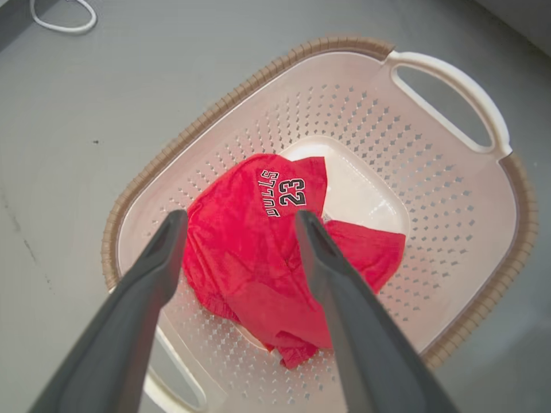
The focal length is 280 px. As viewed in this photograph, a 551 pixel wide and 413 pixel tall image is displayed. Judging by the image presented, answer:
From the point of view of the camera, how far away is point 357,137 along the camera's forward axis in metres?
0.323

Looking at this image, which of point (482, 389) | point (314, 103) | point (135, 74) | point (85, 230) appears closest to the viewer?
point (314, 103)

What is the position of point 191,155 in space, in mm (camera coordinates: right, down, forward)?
(-75, -47, 247)

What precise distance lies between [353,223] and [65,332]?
0.402 m

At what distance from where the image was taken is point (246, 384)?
0.254 metres

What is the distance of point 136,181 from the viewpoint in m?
0.220

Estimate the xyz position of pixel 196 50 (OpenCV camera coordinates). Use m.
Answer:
(-0.122, -0.242, 0.416)

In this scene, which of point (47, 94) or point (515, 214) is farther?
point (47, 94)

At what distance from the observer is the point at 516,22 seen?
1.125ft

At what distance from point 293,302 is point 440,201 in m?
0.175

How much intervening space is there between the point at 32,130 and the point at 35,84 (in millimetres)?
86

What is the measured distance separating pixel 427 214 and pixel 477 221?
65mm

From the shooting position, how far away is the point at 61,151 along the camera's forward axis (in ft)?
1.293

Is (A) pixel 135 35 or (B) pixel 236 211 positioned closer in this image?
(B) pixel 236 211

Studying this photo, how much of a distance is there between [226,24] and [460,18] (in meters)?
0.344

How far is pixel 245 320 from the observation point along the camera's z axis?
28.4 cm

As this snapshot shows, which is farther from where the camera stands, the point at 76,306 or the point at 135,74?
the point at 135,74

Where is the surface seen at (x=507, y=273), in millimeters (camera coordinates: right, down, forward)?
(153, 44, 195)

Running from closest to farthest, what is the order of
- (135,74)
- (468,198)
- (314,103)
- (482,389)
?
(468,198)
(314,103)
(482,389)
(135,74)

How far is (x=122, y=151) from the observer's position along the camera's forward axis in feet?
1.279

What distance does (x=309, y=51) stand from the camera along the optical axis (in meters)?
0.234

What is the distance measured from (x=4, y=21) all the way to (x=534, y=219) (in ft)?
2.625

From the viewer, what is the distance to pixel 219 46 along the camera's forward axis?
41.6 centimetres
